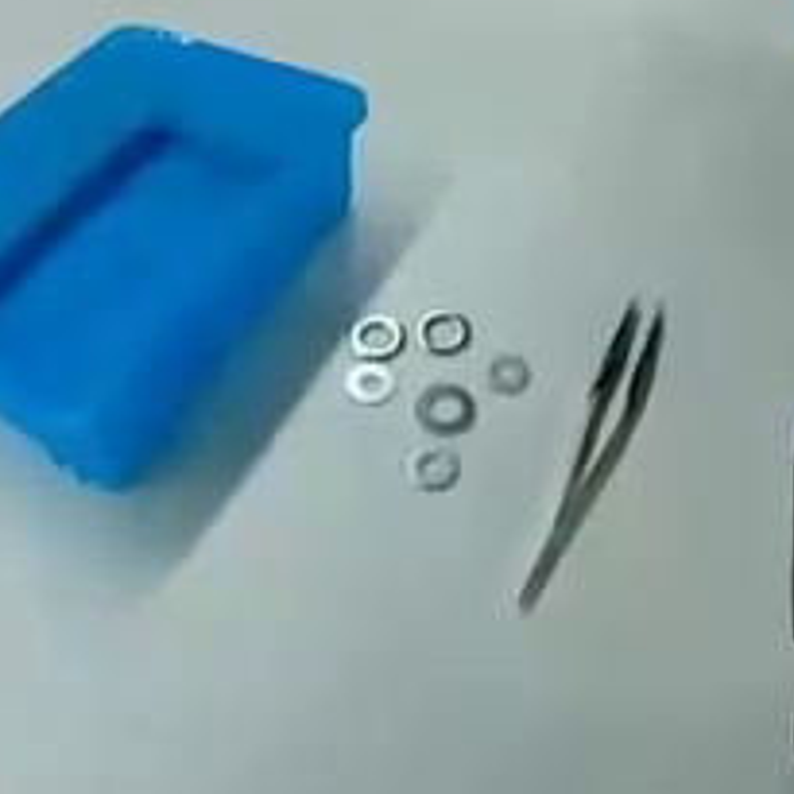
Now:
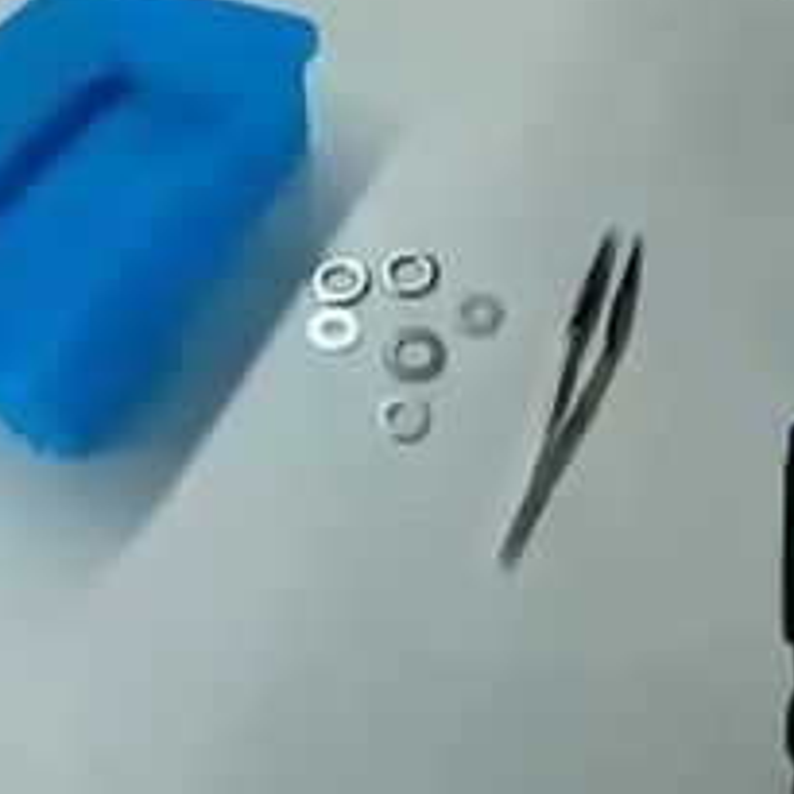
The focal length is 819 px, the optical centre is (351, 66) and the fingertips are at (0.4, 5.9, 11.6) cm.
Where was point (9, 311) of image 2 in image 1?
[58, 347]
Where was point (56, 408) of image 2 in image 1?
[100, 443]
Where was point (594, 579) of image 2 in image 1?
[612, 624]
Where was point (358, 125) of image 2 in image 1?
[398, 190]
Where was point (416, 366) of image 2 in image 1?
[446, 420]
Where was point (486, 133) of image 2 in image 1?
[521, 200]
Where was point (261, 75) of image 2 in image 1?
[310, 137]
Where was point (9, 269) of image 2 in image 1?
[58, 306]
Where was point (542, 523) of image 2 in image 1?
[560, 570]
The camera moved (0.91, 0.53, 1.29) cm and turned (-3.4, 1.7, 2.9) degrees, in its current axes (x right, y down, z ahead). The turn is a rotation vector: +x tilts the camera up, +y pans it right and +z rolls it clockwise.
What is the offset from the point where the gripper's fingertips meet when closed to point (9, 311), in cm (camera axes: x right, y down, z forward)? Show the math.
Match in image 1: (58, 347)
Lens distortion: too large to triangulate
Depth ≈ 24.9 cm
Right of the camera ≈ -11.5 cm
Down from the camera ≈ 8.3 cm
From the fingertips = (right, down, depth) − fingertips = (-11.5, 8.3, 24.9) − (0.4, 5.9, 11.6) = (-11.9, 2.4, 13.3) cm
Between the fingers? no
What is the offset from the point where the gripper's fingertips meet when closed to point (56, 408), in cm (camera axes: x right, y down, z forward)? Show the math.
Match in image 1: (100, 443)
Lens distortion: too large to triangulate
Depth ≈ 19.0 cm
Right of the camera ≈ -7.7 cm
Down from the camera ≈ 8.9 cm
From the fingertips = (right, down, depth) − fingertips = (-7.7, 8.9, 19.0) − (0.4, 5.9, 11.6) = (-8.1, 3.0, 7.4) cm
Between the fingers? no
